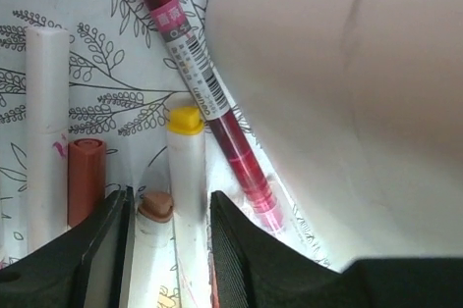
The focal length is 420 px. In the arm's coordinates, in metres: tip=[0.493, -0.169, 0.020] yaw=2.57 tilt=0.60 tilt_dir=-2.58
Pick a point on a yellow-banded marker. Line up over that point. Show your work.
Yellow-banded marker: pixel (185, 128)
Where the gripper would land: (169, 191)
Error right in the image ≈ 0.005 m
Error up in the image ≈ 0.024 m
Image right, in the arm's axes = (cos(yaw), sin(yaw)) = (cos(2.57), sin(2.57)) = (-0.841, 0.541)
Image up, in the arm's axes = (-sin(yaw), cos(yaw)) = (-0.541, -0.841)
Move = error right × image right + error up × image up = 0.005 × (-0.841, 0.541) + 0.024 × (-0.541, -0.841) = (-0.017, -0.017) m
Target = tip + move = (0.493, -0.169) + (-0.017, -0.017) = (0.476, -0.186) m
Length of the move = √((-0.017)² + (-0.017)²) = 0.024 m
Already lined up (within 0.02 m)? 0.024 ≥ 0.02, so no
